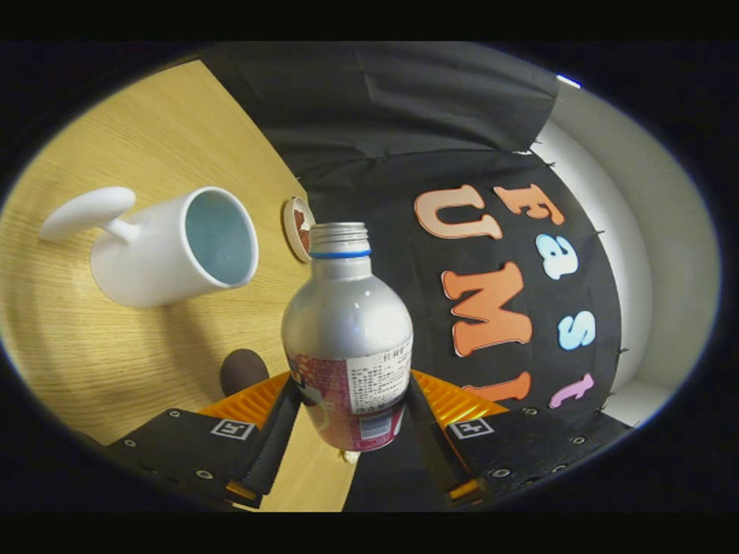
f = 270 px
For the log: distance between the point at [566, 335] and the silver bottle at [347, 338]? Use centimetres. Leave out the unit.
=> 92.5
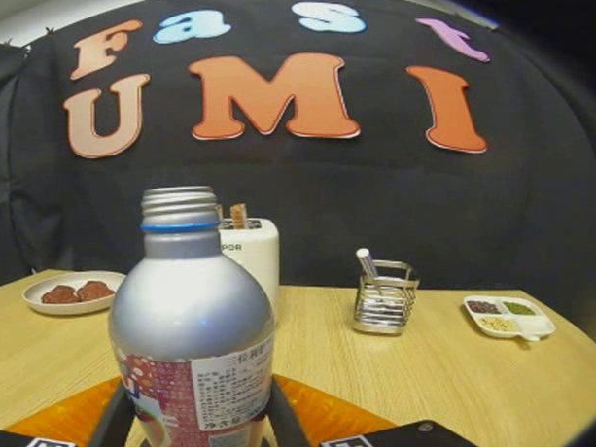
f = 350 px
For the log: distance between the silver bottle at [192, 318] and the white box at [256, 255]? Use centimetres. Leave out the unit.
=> 24.4
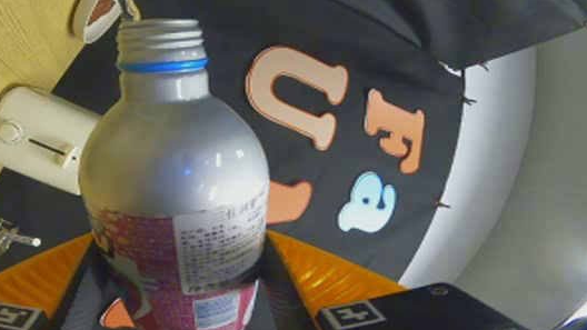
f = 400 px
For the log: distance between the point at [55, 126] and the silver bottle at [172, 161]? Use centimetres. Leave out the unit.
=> 32.7
